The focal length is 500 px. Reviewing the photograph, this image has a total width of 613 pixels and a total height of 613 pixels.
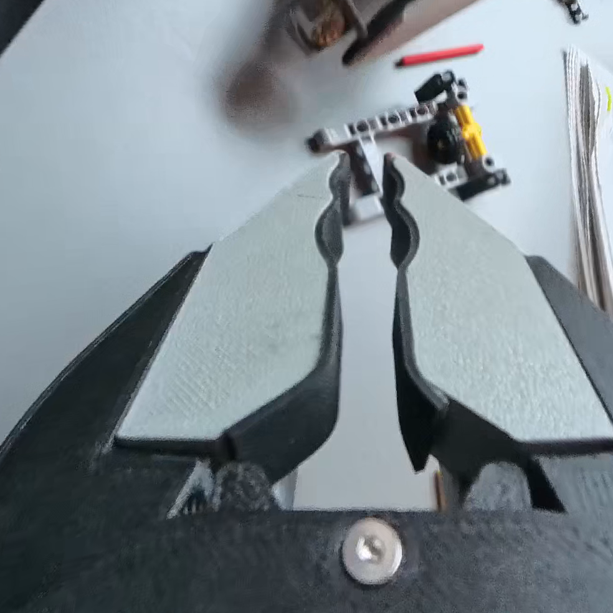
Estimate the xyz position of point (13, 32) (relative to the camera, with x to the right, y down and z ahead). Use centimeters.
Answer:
(-14.9, -14.5, 25.5)

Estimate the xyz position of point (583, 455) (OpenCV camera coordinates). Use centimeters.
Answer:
(3.5, 1.8, 6.4)

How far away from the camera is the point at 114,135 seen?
0.16 metres

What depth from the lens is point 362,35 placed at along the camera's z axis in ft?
0.50

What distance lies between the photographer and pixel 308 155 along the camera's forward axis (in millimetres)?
192

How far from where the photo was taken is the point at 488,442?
0.07 meters

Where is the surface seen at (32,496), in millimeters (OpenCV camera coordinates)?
(-30, 20, 68)

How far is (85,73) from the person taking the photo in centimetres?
16.1

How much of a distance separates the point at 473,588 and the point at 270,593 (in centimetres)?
1.9

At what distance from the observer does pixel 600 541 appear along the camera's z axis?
0.174ft

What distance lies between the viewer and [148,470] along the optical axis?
6.9cm

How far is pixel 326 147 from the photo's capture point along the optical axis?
19.2 cm

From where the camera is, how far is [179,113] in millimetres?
173
